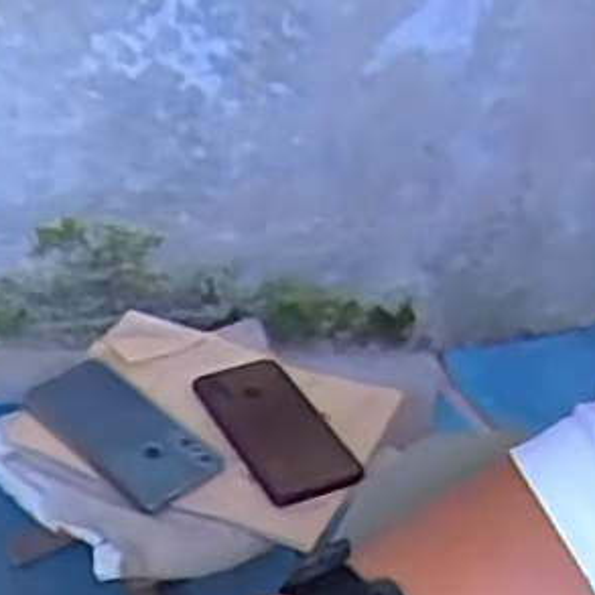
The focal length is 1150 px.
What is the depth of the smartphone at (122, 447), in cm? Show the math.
Opposite edges: (57, 374), (191, 491)
True size across the view ≈ 13.5 cm
Size in pixels = sqrt((191 - 57)^2 + (491 - 374)^2) = 178 px
Distance = focal length * true size / size in pixels = 1150 * 13.5 / 178 = 87.2 cm
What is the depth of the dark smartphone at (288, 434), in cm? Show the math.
Opposite edges: (232, 366), (326, 495)
True size across the view ≈ 12.3 cm
Size in pixels = sqrt((326 - 232)^2 + (495 - 366)^2) = 160 px
Distance = focal length * true size / size in pixels = 1150 * 12.3 / 160 = 88.4 cm
